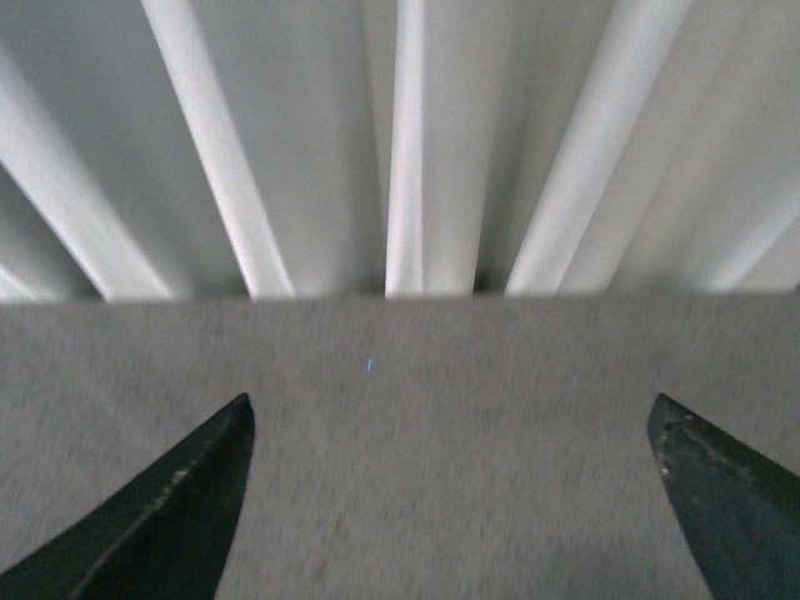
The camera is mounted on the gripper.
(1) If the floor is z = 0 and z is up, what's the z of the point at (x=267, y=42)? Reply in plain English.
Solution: Its height is 25.0 cm.
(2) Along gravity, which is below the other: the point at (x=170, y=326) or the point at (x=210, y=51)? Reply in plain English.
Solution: The point at (x=170, y=326) is lower.
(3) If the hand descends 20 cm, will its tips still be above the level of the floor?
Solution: Yes
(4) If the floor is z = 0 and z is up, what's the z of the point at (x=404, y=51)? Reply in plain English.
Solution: Its height is 25.3 cm.
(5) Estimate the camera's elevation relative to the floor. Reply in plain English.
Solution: It's 37.4 cm up.
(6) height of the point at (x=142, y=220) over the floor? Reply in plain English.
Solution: Its height is 10.1 cm.
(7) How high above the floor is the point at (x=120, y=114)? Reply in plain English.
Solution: It's 19.1 cm up.
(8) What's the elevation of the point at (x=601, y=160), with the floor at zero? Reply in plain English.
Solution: Its height is 17.4 cm.
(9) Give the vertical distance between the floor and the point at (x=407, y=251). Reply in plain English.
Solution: Its height is 7.3 cm.
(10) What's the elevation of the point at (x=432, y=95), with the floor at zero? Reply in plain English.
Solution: It's 22.7 cm up.
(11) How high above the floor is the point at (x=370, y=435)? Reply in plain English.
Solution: Its height is 0.0 cm.
